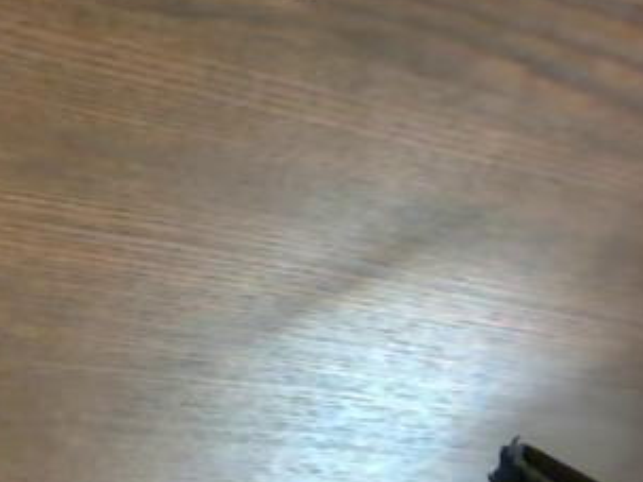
the spot at (317, 402) camera depth = 24.3cm
Distance (the spot at (361, 387), the spot at (5, 366)) = 12.0cm
the spot at (578, 247) distance from lens = 25.1cm
the spot at (215, 287) to the spot at (578, 247) straight line = 12.4cm
spatial distance the spot at (465, 132) to the spot at (629, 39) = 5.4cm
the spot at (5, 366) depth = 19.8cm
nearer to lens (the spot at (361, 387) / the spot at (215, 287)) = the spot at (215, 287)
the spot at (465, 132) distance to camera = 21.8cm
